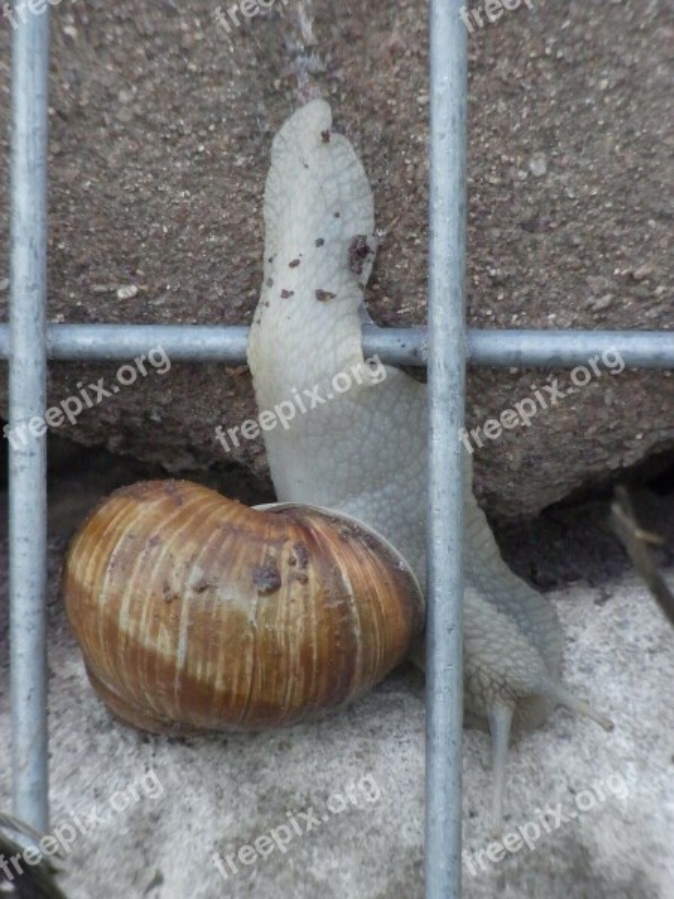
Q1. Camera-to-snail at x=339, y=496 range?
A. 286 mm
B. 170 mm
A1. B.

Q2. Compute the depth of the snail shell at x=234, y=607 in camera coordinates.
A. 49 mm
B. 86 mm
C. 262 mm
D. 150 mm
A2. D.

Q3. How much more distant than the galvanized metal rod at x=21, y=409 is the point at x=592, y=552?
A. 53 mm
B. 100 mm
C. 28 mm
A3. C.

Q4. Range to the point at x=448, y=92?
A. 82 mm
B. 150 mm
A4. B.

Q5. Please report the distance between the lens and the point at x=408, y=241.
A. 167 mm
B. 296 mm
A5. A.

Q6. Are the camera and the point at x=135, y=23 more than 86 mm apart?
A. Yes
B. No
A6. A.

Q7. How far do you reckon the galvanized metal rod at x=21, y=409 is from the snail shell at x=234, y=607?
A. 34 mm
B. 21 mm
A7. A.

